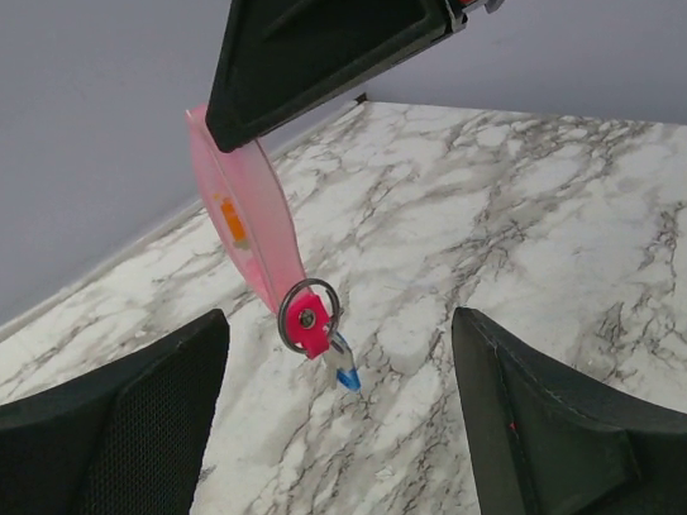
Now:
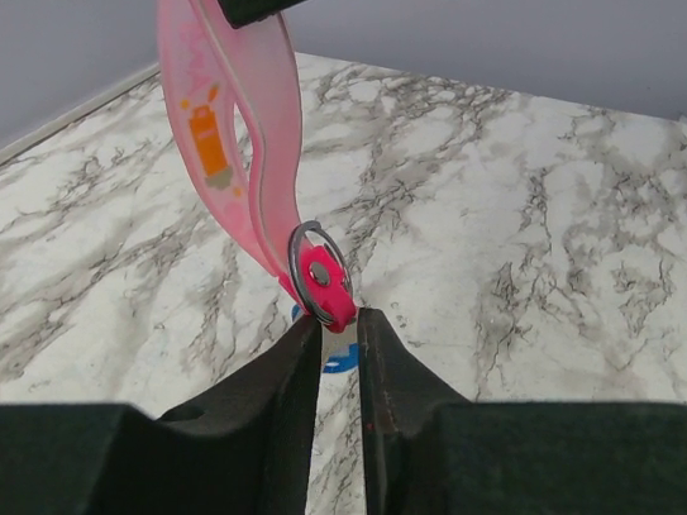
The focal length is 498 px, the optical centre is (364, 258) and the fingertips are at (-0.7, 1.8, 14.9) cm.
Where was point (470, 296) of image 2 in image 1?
[569, 336]
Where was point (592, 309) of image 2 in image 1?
out of view
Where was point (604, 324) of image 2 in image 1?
out of view
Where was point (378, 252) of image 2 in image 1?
[480, 289]
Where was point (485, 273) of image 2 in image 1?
[590, 313]
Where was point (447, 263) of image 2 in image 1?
[549, 302]
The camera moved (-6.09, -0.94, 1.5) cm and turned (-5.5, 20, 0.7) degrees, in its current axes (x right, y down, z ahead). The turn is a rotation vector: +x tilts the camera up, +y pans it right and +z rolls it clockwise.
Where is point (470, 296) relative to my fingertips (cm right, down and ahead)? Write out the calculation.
Match in image 1: (569, 336)
Lens distortion: small
Without the rotation = (569, 336) rotated by (5.5, -20, -0.7) degrees = (384, 282)
Shift in x = 384 − 470 = -86 px
Pixels from centre = 384 − 364 = 20 px
Depth = (focal length × move right − pixels from centre × move ahead) / shift = (498 × (-6.09) − 20 × 1.5) / (-86) = (-3032.82 − 30) / (-86) = -3062.82 / (-86) = 35.6 cm
Right of the camera = (x − centre x) × depth / focal length = (470 − 364) × 35.6 / 498 = 7.6 cm
Down from the camera = (y − centre y) × depth / focal length = (296 − 258) × 35.6 / 498 = 2.7 cm
From the fingertips = (right, down, depth) − fingertips = (7.6, 2.7, 35.6) − (-0.7, 1.8, 14.9) = (8.3, 0.9, 20.7) cm
Between the fingers? no
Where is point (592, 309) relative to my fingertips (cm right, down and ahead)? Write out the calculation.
Match in image 1: out of view, so can't triangulate
Depth ≈ 35.4 cm
Right of the camera ≈ 16.4 cm
Down from the camera ≈ 3.6 cm
From the fingertips = (right, down, depth) − fingertips = (16.4, 3.6, 35.4) − (-0.7, 1.8, 14.9) = (17.1, 1.8, 20.5) cm
Between the fingers? no
